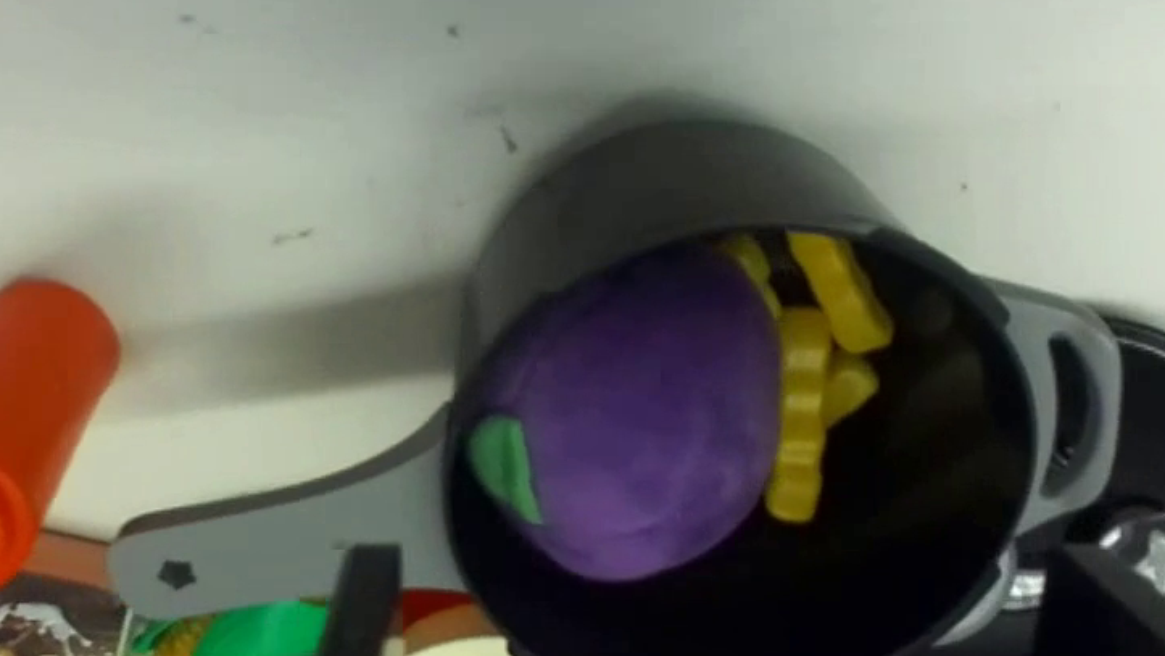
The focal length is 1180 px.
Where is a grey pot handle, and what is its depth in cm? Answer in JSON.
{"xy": [302, 540], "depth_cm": 24.1}
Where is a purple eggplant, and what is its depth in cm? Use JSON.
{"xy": [648, 411], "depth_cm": 22.6}
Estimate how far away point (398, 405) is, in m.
0.312
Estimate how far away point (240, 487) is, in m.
0.323
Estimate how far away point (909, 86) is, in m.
0.277
